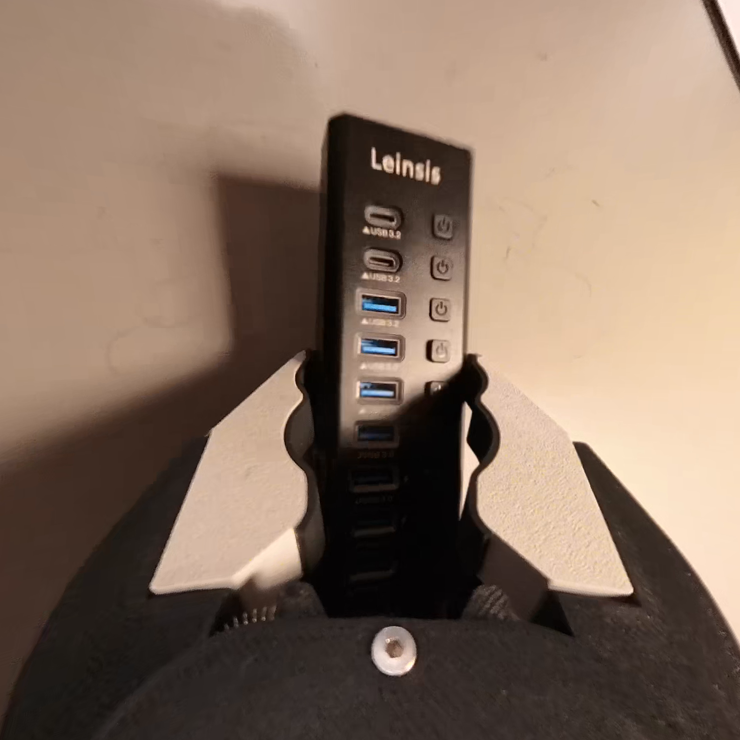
Quick one: depth of the black USB hub at (397, 255), in m?
0.120 meters

Determine whether the beige tabletop at (117, 188) is positioned at a distance of less than 0.064 meters from the camera. (yes/no)
no

What's the range from the camera to pixel (198, 619), in m?
0.057 meters

Report the depth value at pixel (145, 94). Give it in m.
0.169 meters

I'm trying to tell which is farther from the camera, pixel (657, 574) or pixel (43, 44).
pixel (43, 44)

Would you say pixel (456, 156) or pixel (267, 430) is farther from the camera?
pixel (456, 156)

In this picture, how far from the camera is pixel (5, 137), in m?
0.155 meters

